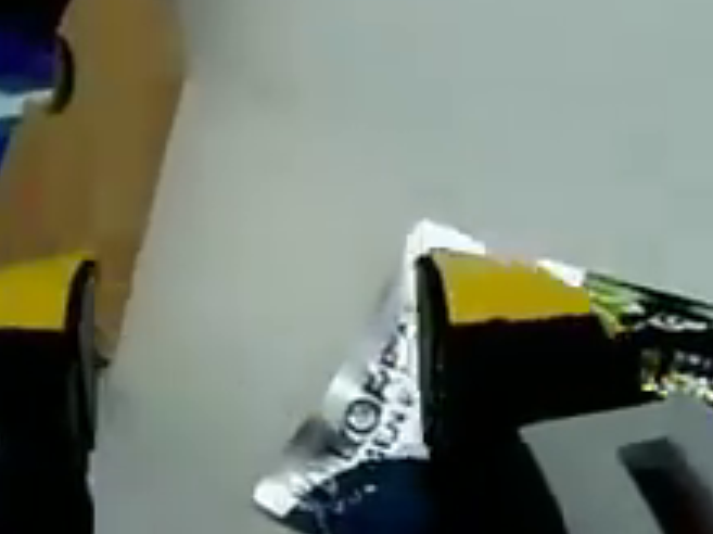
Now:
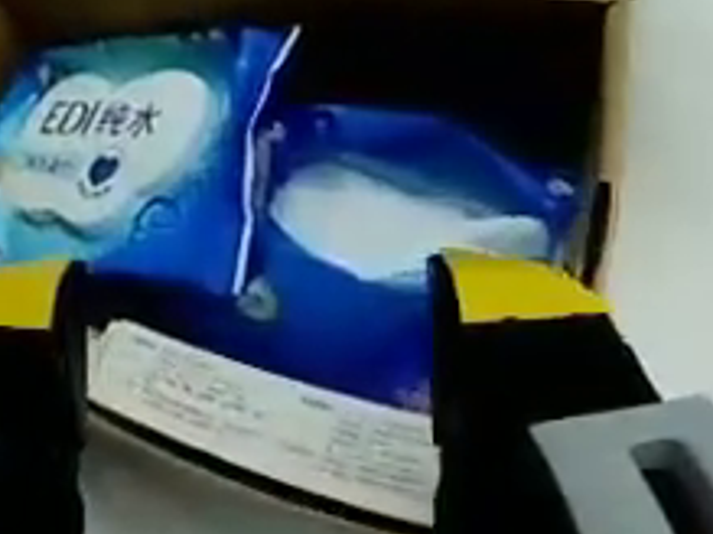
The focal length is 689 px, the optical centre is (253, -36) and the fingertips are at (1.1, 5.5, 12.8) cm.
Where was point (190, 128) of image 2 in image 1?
out of view
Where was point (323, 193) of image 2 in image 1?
out of view
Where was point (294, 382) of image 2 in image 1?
out of view
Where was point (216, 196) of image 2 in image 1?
out of view
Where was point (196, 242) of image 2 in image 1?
out of view
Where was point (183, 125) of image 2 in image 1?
out of view
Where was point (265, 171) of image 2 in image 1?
out of view
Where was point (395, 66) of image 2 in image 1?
[0, 8]
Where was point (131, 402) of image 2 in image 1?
out of view
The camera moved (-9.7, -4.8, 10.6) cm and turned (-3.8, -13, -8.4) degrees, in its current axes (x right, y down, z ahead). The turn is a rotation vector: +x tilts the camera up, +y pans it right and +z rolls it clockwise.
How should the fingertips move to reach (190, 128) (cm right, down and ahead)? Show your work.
In image 1: out of view, so can't triangulate
Depth: about 24.0 cm
Right of the camera = (x - centre x) * depth / focal length = (190 - 253) * 24.0 / 689 = -2.2 cm
Down from the camera = (y - centre y) * depth / focal length = (128 - (-36)) * 24.0 / 689 = 5.7 cm
Offset = (right, down, depth) - fingertips = (-2.2, 5.7, 24.0) - (1.1, 5.5, 12.8) = (-3.3, 0.2, 11.2) cm
Would closing now pinch that exact spot? no
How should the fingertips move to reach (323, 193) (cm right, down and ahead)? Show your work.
In image 1: out of view, so can't triangulate
Depth: about 20.1 cm
Right of the camera: about 2.2 cm
Down from the camera: about 7.0 cm
Offset = (right, down, depth) - fingertips = (2.2, 7.0, 20.1) - (1.1, 5.5, 12.8) = (1.1, 1.5, 7.3) cm
Would closing now pinch that exact spot? no
